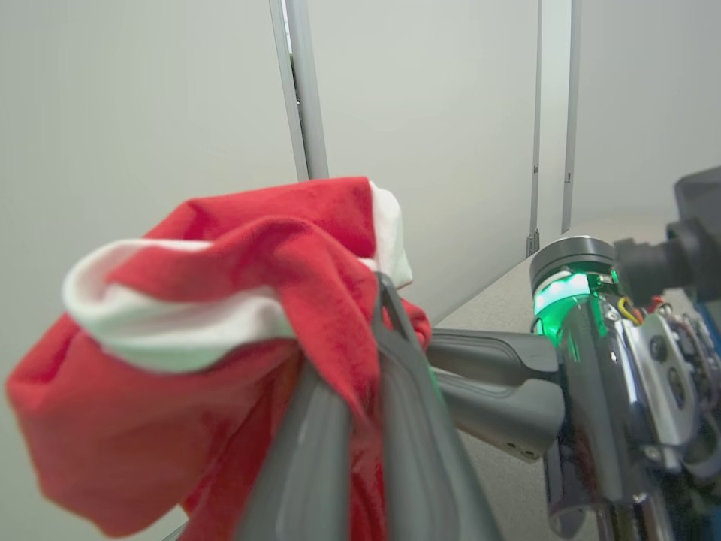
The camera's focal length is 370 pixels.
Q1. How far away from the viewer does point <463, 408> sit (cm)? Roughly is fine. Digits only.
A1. 12

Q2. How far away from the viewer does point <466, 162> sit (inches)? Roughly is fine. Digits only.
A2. 43

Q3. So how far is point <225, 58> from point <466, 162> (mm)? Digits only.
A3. 752

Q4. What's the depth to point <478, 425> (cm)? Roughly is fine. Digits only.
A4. 12

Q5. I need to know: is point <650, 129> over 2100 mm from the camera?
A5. Nope

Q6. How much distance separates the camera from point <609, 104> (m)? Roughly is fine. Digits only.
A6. 1.13

